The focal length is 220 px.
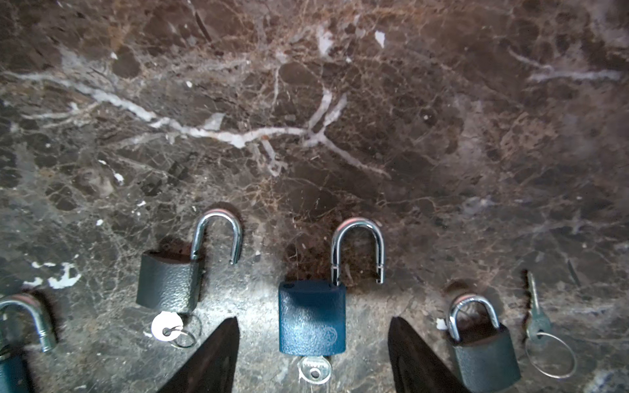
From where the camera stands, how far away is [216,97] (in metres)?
0.126

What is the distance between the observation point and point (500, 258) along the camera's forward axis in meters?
0.127

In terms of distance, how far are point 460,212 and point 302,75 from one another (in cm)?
11.6

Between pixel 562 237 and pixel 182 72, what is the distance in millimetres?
234

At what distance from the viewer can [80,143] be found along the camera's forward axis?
0.429 ft

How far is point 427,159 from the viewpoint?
12.5 cm

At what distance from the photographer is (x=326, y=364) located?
0.128 metres

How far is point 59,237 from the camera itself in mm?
135

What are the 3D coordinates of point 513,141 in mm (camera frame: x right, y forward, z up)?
(112, 123, 33)

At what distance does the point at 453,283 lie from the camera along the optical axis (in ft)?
0.425

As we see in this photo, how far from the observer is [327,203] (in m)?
0.129

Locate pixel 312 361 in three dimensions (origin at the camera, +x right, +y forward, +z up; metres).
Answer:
(0.000, 0.129, -0.086)

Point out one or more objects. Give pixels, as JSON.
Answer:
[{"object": "blue padlock", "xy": [11, 372]}]

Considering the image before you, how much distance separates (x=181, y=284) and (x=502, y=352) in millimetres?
180

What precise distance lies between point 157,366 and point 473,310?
198 mm
